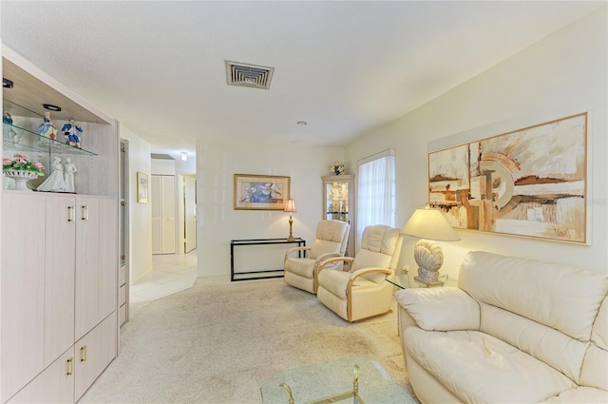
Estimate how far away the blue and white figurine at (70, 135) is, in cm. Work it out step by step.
Opposite edges: (71, 118), (71, 146)
Physical size ≈ 21.1 cm
Apparent size = 146 − 118 = 28 px
Focal length ≈ 250 px
Distance = focal length × physical size / apparent size = 250 × 21.1 / 28 = 188.4 cm
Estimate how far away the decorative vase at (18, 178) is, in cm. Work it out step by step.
Opposite edges: (3, 174), (38, 175)
Physical size ≈ 21.9 cm
Apparent size = √((38 − 3)² + (175 − 174)²) = 35 px
Distance = focal length × physical size / apparent size = 250 × 21.9 / 35 = 156.4 cm
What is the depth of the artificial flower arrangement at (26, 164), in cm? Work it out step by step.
Opposite edges: (2, 161), (44, 166)
Physical size ≈ 25.8 cm
Apparent size = √((44 − 2)² + (166 − 161)²) = 42 px
Distance = focal length × physical size / apparent size = 250 × 25.8 / 42 = 153.6 cm
